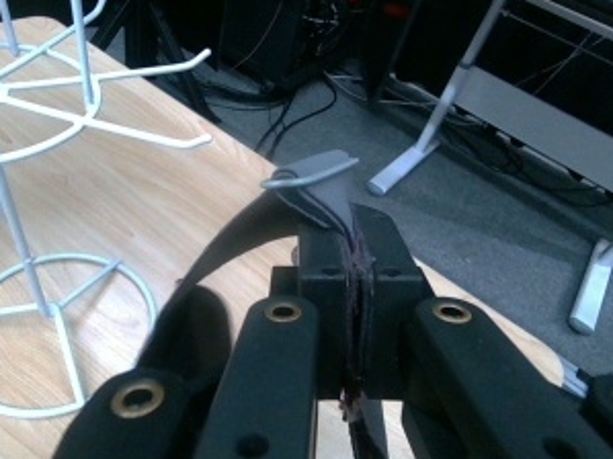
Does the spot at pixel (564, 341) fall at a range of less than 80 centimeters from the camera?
No
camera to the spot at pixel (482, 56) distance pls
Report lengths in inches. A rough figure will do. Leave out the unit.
62
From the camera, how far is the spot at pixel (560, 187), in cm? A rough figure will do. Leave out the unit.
183
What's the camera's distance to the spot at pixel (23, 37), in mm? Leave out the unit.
578
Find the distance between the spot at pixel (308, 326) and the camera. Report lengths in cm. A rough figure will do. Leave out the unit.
7
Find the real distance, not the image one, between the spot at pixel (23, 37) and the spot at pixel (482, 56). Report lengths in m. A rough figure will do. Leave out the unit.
1.46
